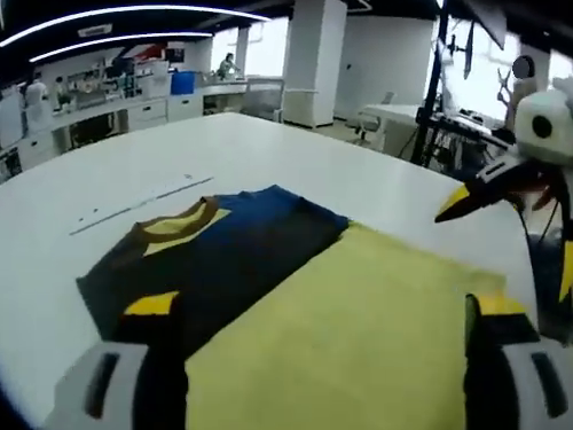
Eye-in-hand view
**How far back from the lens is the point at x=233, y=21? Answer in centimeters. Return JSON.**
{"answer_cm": 457}

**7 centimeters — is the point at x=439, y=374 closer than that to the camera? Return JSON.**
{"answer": false}

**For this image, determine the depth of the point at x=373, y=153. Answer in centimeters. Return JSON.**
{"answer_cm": 63}

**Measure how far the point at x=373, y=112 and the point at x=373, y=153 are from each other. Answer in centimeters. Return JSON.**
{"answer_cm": 160}

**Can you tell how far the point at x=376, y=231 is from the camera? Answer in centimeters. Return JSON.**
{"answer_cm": 32}

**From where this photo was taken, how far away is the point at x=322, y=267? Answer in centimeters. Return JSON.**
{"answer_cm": 26}

